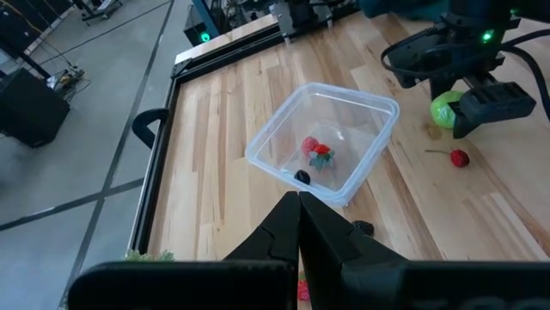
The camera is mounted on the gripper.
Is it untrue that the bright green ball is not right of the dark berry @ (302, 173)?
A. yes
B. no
A. yes
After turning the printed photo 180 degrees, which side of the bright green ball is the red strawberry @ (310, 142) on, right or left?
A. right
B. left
A. right
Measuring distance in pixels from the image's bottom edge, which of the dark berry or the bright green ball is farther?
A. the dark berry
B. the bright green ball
B. the bright green ball
